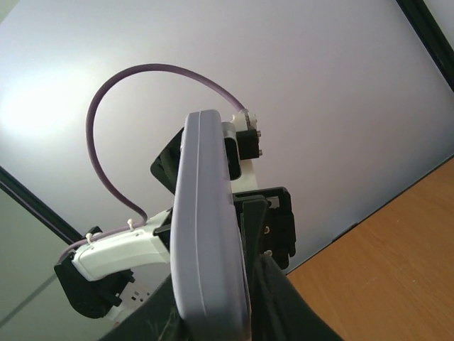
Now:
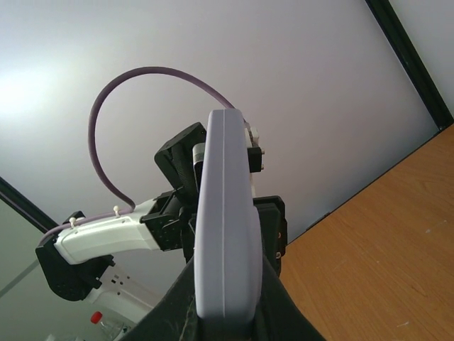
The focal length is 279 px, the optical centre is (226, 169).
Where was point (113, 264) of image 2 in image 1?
[132, 280]
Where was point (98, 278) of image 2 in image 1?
[118, 295]
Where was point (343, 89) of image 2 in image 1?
[371, 92]
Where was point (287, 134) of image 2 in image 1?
[311, 141]
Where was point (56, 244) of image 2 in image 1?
[73, 261]
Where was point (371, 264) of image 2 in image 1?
[406, 283]
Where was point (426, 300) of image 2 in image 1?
out of view
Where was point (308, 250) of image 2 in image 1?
[335, 264]
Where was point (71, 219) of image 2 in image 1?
[87, 234]
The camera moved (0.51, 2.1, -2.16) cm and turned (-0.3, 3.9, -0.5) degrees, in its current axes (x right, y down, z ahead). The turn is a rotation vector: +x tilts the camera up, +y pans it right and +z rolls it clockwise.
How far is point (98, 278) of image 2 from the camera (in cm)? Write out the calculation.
Same point in image 1: (118, 295)
Lens distortion: small
With the camera's turn undone = (118, 295) rotated by (0.3, -3.9, 0.5) degrees = (95, 296)
Disparity in y = 296 - 278 = 18 px
Pixels from centre = 296 - 169 = 127 px
Depth = (focal length * move down - pixels from centre * move ahead) / disparity = (279 * 2.1 - 127 * (-2.16)) / 18 = (585.9 - (-274.32)) / 18 = 860.22 / 18 = 47.8 cm
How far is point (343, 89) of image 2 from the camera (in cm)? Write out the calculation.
Same point in image 1: (371, 92)
Lens distortion: small
With the camera's turn undone = (371, 92) rotated by (0.3, -3.9, 0.5) degrees = (348, 94)
Disparity in x = 348 - 343 = 5 px, too small to triangulate
Depth by eye ~ 72.6 cm
